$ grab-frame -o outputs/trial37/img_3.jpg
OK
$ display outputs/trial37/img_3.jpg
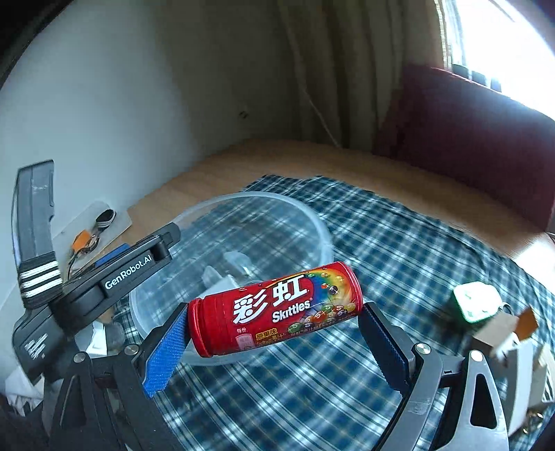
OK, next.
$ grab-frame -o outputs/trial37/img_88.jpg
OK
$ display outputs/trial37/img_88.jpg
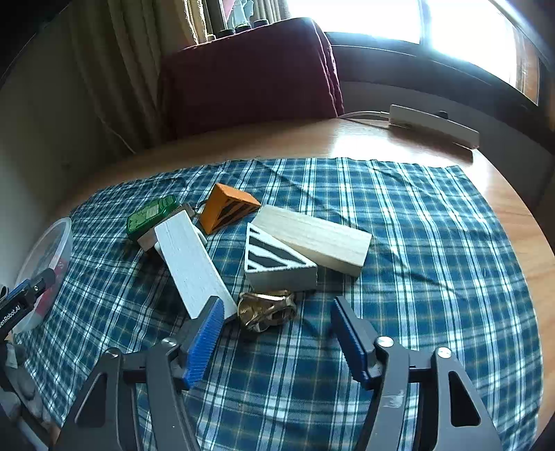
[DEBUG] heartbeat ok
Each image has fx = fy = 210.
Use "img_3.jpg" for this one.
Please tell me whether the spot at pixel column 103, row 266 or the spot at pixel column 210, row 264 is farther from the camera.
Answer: spot at pixel column 210, row 264
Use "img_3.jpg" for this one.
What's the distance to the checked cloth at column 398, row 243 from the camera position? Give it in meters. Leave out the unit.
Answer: 0.22
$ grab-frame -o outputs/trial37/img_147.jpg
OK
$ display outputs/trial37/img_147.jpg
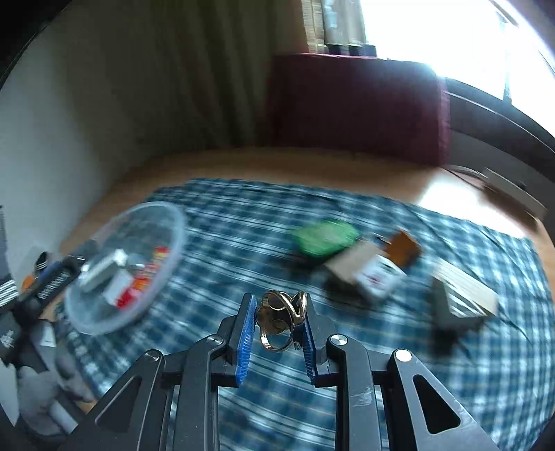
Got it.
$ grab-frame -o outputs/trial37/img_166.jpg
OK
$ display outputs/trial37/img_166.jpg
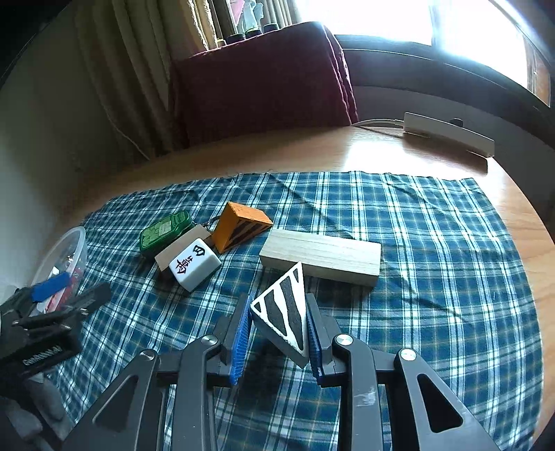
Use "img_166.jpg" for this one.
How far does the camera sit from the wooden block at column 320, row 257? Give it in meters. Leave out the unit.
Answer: 0.15
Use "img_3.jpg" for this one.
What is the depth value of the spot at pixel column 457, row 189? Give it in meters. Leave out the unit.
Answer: 0.28
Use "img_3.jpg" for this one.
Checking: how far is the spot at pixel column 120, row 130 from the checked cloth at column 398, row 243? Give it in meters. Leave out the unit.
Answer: 0.61
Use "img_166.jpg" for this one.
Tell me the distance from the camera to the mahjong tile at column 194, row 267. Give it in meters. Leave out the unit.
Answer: 0.16
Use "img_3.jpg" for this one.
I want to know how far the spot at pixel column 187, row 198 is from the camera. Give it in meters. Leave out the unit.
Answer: 0.39
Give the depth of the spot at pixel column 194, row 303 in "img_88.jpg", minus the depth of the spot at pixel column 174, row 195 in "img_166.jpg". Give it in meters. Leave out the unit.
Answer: -0.16
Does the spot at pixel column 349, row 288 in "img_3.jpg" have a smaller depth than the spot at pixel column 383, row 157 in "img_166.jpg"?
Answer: Yes
